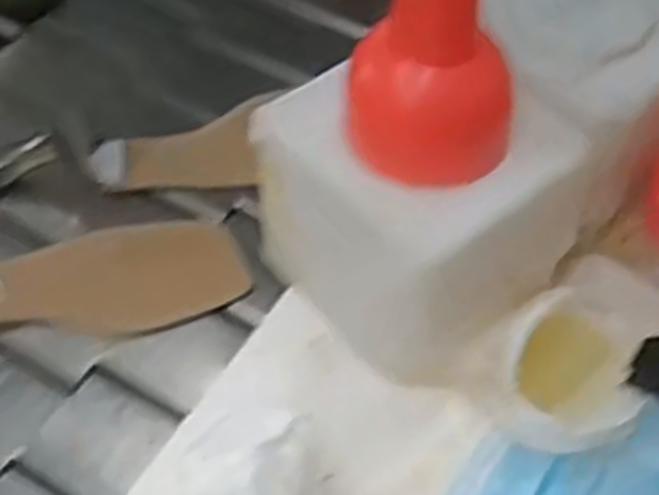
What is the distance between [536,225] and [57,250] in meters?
0.285

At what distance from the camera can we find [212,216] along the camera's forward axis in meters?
0.627

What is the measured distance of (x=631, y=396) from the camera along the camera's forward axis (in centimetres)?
42.9

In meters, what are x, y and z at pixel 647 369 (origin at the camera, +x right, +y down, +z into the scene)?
(0.138, 0.053, 0.425)

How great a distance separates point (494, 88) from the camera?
0.394 meters

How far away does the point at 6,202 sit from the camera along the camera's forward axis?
62.7 cm

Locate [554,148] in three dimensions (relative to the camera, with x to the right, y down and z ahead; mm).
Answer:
(96, -42, 416)

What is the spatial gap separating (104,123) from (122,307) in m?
0.141

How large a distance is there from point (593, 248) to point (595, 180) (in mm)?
90

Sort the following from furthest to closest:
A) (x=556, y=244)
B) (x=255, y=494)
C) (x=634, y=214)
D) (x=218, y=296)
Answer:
(x=218, y=296) → (x=634, y=214) → (x=556, y=244) → (x=255, y=494)

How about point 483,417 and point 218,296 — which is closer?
point 483,417

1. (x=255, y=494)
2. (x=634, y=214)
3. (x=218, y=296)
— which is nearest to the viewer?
(x=255, y=494)

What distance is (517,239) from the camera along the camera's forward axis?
1.410 feet

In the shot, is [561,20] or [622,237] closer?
[561,20]

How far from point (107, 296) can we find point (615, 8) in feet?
1.061

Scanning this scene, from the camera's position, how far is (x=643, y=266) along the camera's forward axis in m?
0.505

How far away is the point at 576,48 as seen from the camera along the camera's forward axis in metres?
0.447

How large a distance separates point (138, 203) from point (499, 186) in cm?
28.7

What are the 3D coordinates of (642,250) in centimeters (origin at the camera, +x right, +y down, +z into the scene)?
(16.2, 0.1, 50.5)

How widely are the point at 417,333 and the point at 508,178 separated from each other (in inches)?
3.32

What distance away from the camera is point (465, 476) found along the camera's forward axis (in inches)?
17.40

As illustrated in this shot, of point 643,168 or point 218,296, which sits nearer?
point 643,168

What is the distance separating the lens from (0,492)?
51.5 centimetres
